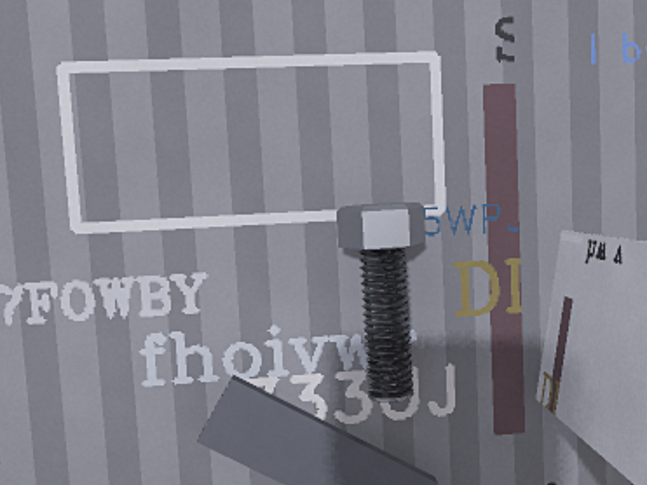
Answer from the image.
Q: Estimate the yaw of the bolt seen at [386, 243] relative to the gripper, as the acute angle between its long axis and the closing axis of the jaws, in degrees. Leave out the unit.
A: 84
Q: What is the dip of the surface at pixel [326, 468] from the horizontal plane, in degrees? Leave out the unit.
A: 0
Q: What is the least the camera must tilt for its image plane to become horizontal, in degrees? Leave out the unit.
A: 5
